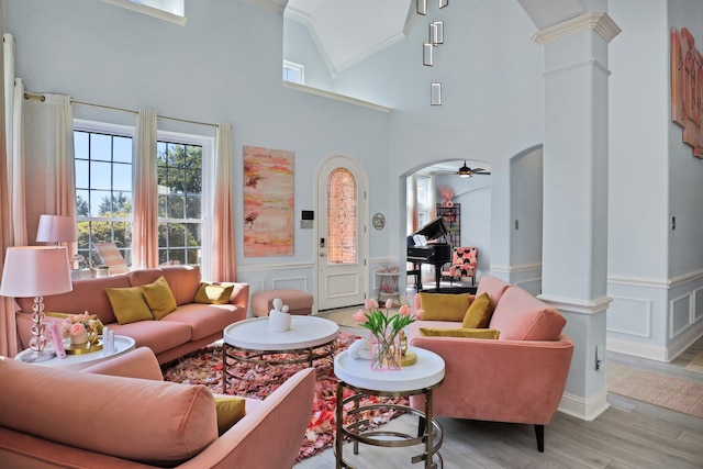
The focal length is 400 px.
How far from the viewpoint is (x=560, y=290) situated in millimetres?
3031

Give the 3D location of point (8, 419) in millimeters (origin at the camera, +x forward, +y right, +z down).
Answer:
(1208, -1047, 563)

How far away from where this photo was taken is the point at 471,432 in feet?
8.73

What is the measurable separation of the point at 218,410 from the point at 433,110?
5.75 m

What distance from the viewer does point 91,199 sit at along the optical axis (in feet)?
14.4

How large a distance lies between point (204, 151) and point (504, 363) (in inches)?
174

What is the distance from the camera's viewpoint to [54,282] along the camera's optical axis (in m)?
2.48

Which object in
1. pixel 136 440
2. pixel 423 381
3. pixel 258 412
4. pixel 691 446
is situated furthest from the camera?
pixel 691 446

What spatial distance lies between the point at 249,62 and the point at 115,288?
3.42 m

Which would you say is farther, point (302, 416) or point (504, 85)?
point (504, 85)

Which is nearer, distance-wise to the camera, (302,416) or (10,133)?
(302,416)

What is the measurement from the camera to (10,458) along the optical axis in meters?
1.13

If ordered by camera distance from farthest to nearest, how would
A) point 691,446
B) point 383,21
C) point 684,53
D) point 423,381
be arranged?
point 383,21
point 684,53
point 691,446
point 423,381

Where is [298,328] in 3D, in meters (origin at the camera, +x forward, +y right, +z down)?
(3.49, -0.47, 0.83)

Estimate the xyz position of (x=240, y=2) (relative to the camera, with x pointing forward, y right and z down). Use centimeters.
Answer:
(532, -150, -312)

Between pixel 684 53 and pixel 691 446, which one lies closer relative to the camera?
pixel 691 446

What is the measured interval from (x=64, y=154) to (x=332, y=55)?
5.26 m

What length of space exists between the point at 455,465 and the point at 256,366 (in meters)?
2.13

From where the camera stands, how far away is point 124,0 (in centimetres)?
439

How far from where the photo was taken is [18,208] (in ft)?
12.1

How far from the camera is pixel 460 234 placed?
10977 millimetres

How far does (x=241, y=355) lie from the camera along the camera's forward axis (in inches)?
160

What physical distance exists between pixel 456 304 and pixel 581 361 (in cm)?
118
